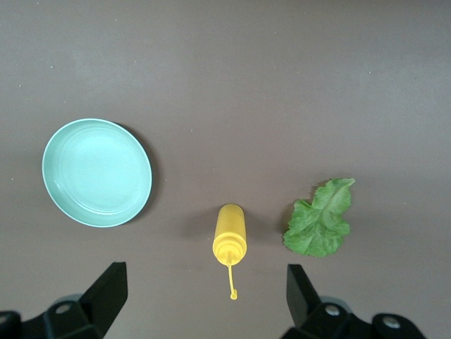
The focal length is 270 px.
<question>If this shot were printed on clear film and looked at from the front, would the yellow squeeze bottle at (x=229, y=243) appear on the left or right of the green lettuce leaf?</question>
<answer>left</answer>
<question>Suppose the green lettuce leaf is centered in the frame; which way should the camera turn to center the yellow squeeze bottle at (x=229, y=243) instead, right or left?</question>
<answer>left</answer>
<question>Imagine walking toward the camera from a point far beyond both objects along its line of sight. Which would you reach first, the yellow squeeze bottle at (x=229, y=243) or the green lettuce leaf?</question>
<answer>the green lettuce leaf</answer>
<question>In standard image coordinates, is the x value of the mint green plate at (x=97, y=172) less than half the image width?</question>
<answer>yes</answer>
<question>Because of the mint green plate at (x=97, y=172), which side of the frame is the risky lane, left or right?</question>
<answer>left</answer>
